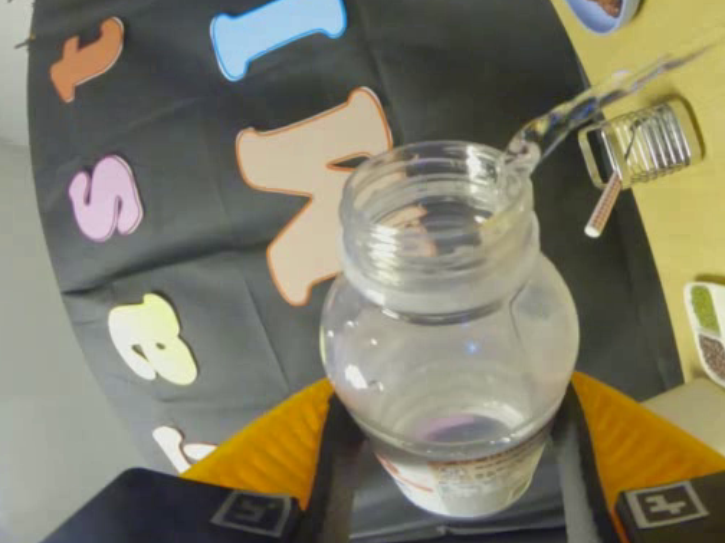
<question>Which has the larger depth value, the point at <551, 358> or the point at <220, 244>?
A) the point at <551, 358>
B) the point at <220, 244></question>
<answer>B</answer>
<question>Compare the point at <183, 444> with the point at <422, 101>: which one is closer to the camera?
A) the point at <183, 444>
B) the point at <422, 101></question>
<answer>B</answer>
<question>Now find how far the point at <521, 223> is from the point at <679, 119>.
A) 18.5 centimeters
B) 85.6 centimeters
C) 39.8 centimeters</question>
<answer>C</answer>
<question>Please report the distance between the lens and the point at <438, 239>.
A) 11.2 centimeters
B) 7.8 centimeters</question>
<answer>B</answer>
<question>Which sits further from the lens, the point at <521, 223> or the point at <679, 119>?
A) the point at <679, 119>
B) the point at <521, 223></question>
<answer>A</answer>
